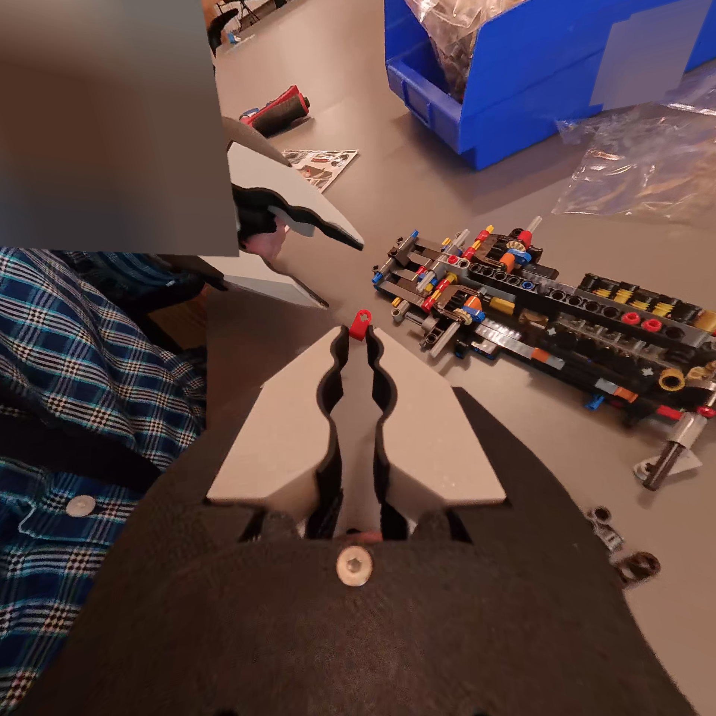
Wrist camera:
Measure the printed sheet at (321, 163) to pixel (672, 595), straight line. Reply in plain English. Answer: Straight line: 47.5 centimeters.
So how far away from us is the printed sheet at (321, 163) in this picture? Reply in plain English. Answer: The printed sheet at (321, 163) sits about 39.3 centimeters away.
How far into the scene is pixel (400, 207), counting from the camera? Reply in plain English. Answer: Approximately 29.5 centimeters.
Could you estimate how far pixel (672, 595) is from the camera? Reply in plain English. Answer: Around 11.8 centimeters.
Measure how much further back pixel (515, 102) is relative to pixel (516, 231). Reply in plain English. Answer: Pixel (515, 102) is farther by 3.1 centimeters.
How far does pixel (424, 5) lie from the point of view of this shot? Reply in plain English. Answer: That's 24.8 centimeters.
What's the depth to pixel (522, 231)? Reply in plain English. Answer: Looks like 19.6 centimeters.
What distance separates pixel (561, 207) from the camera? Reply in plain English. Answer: The depth is 22.9 centimeters.
